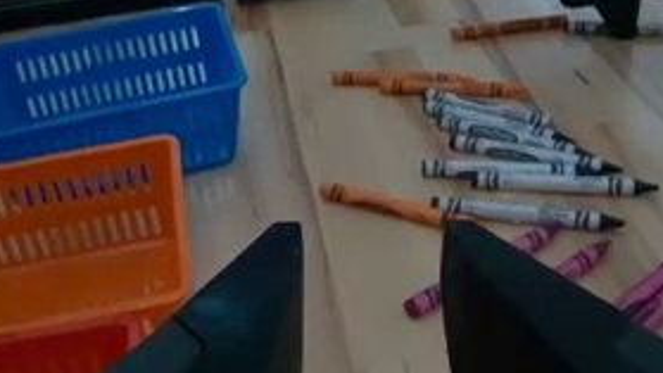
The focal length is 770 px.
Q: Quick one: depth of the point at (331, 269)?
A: Around 37.3 centimeters.
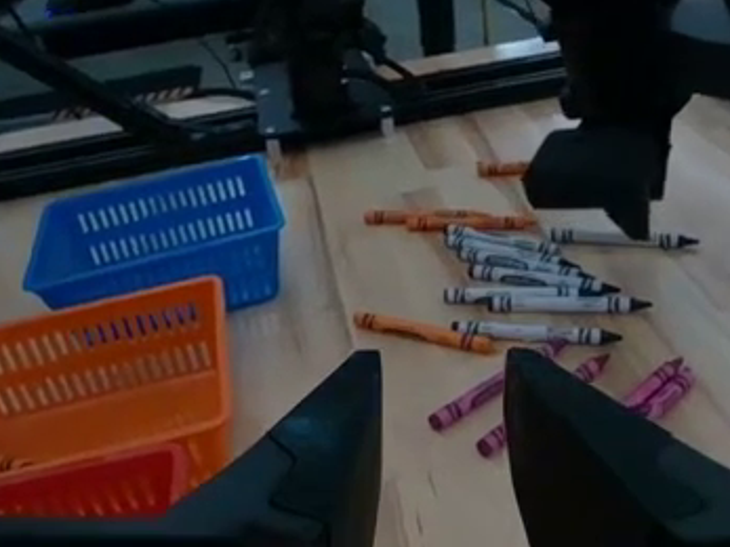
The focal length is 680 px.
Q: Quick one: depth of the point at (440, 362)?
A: Around 37.5 centimeters.
